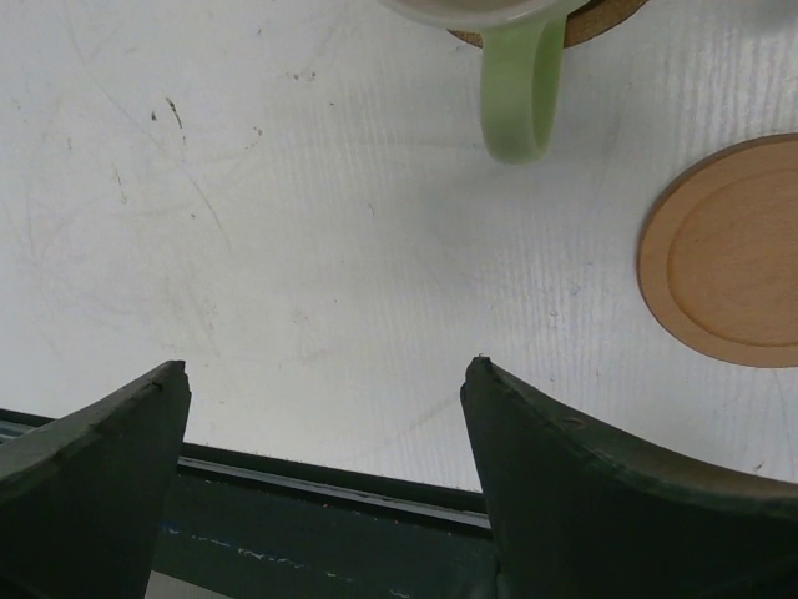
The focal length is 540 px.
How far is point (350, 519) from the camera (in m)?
0.368
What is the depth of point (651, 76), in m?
0.200
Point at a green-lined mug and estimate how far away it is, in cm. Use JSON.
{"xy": [518, 25], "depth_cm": 12.6}
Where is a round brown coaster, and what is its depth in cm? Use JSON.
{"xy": [749, 237], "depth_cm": 20.3}
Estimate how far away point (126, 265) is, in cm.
36.9
